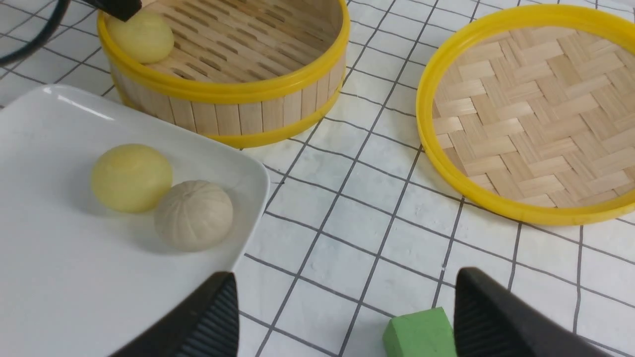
Seen from the camera, which is farther off, the spot at [528, 143] or the spot at [111, 225]? -> spot at [528, 143]
Seen from the camera, which is farther off, the spot at [478, 108] or the spot at [593, 249]? -> spot at [478, 108]
Find the distance between the spot at [569, 174] and the camera. Report lengths in inches. Round it. Digits only. -> 15
